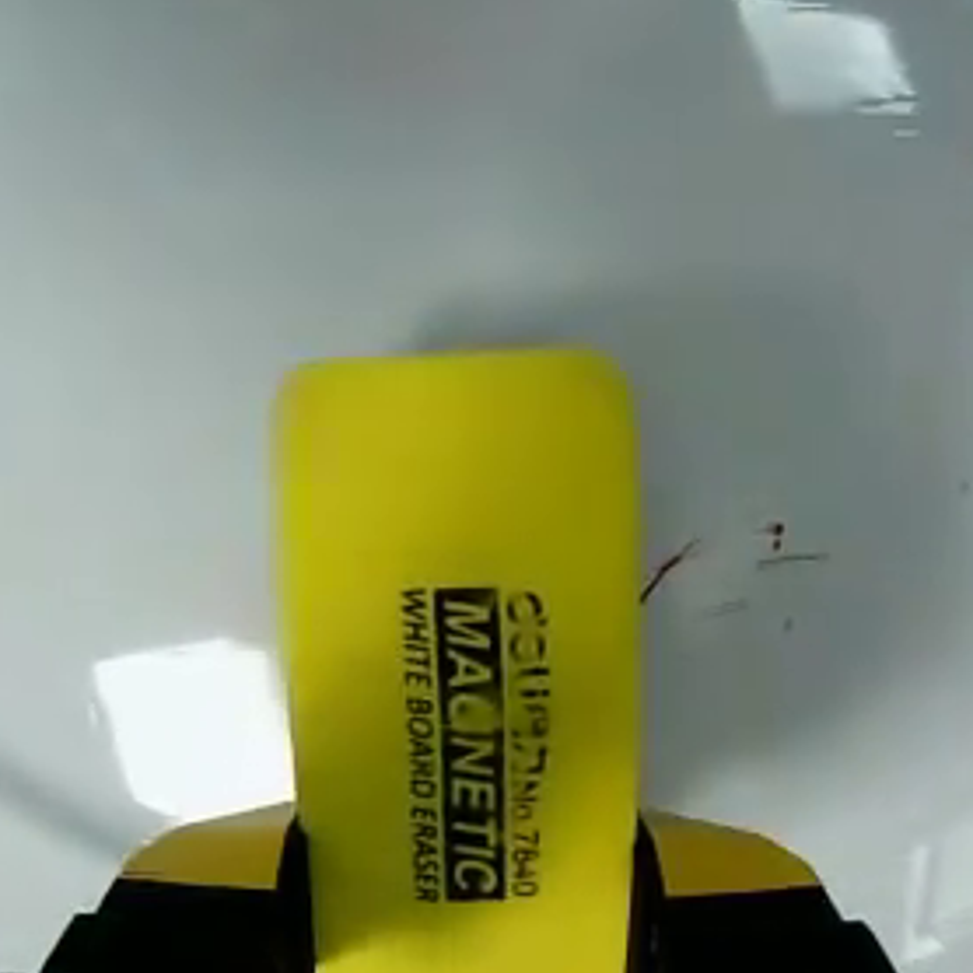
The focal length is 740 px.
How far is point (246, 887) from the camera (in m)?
0.07
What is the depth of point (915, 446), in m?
0.14
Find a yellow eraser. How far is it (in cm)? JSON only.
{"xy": [456, 491], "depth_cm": 9.0}
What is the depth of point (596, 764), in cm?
8.7
